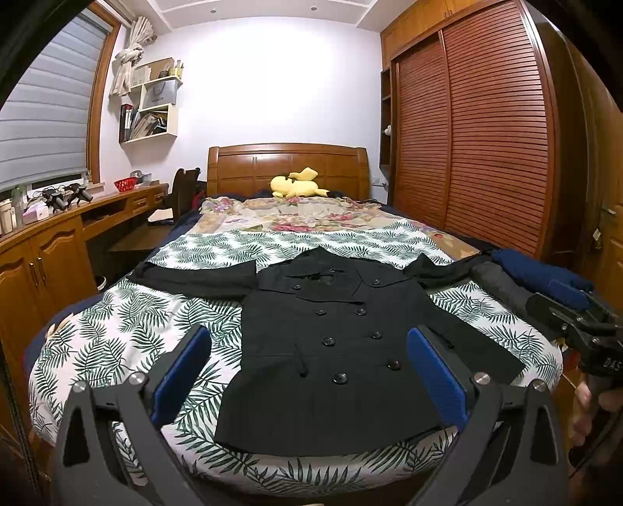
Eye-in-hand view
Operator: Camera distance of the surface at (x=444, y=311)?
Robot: 48.2 cm
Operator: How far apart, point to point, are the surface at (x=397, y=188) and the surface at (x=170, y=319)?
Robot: 182.3 cm
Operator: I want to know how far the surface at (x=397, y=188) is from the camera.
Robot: 179.4 cm
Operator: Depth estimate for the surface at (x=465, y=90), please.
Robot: 82.7 cm
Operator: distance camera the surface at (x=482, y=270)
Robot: 59.0 cm
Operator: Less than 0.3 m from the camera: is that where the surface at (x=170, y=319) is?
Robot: No
